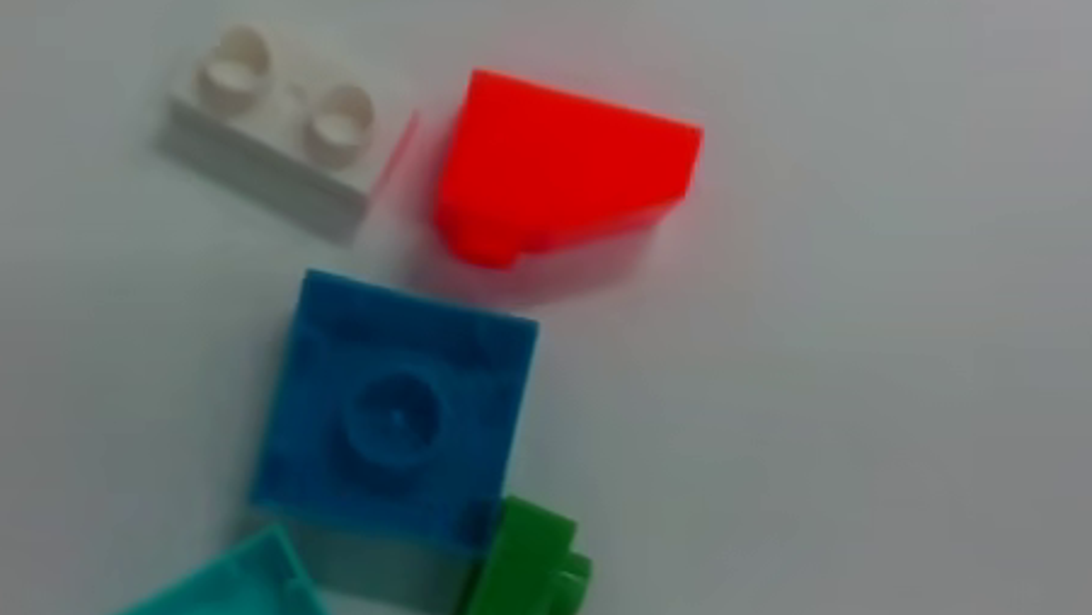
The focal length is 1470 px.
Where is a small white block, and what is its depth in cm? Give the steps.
Position in the image: (318, 122)
Endpoints: (190, 64), (393, 156)
Span in pixels = sqrt((393 - 190)^2 + (156 - 64)^2) = 223 px
Physical span: about 3.0 cm
Distance from the camera = focal length * physical span / span in pixels = 1470 * 3.0 / 223 = 19.8 cm
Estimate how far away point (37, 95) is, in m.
0.205
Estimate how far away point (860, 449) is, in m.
0.199
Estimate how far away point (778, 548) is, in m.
0.196
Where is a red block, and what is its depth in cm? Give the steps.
Position in the image: (550, 170)
Endpoints: (446, 157), (659, 214)
Span in pixels = sqrt((659 - 446)^2 + (214 - 157)^2) = 220 px
Physical span: about 2.9 cm
Distance from the camera = focal length * physical span / span in pixels = 1470 * 2.9 / 220 = 19.4 cm
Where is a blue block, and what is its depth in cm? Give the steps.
Position in the image: (400, 388)
Endpoints: (368, 531), (422, 298)
Span in pixels = sqrt((422 - 368)^2 + (531 - 298)^2) = 239 px
Physical span: about 3.1 cm
Distance from the camera = focal length * physical span / span in pixels = 1470 * 3.1 / 239 = 19.1 cm
